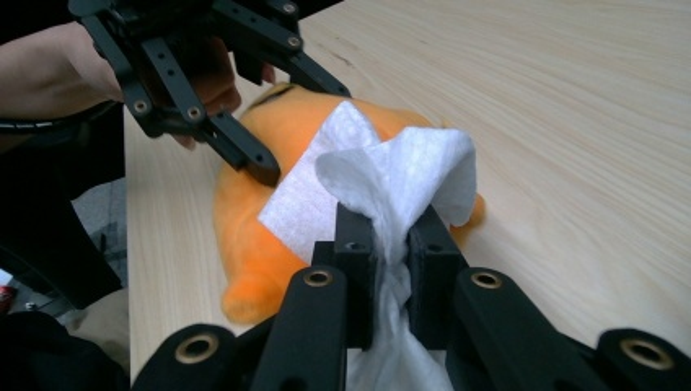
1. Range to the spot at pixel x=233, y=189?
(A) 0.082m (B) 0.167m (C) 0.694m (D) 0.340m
(B) 0.167m
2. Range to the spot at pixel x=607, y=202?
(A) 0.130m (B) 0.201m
(B) 0.201m
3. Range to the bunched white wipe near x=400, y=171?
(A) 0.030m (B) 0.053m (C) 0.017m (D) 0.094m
(D) 0.094m
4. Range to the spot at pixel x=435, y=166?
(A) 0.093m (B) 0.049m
(A) 0.093m
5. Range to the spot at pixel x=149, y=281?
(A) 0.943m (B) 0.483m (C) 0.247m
(C) 0.247m
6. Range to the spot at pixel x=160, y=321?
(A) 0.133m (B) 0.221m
(B) 0.221m
